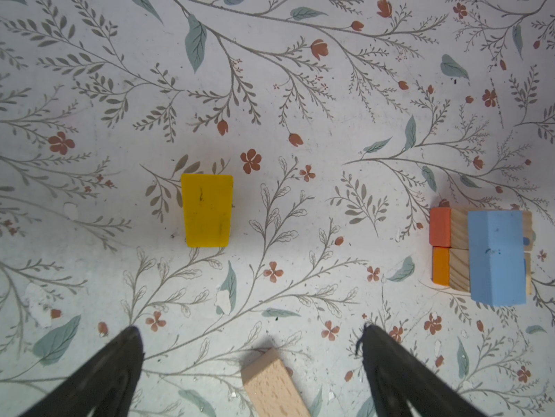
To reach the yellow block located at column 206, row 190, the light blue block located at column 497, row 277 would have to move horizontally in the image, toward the left.
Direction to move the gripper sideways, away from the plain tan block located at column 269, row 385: left.
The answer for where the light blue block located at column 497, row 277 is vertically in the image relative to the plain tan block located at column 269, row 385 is up.
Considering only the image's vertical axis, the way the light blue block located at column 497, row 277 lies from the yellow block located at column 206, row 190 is down.
